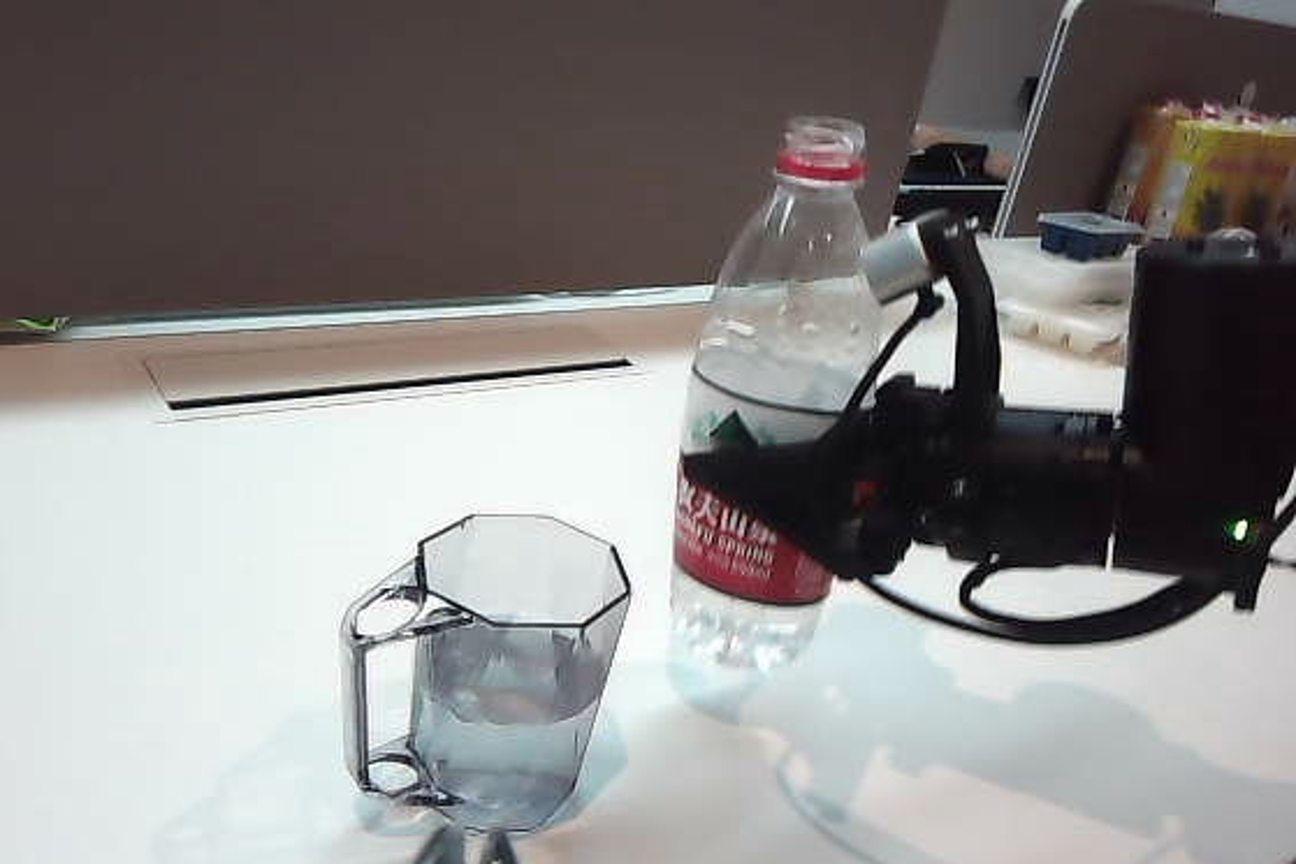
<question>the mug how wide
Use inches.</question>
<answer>~4 inches</answer>
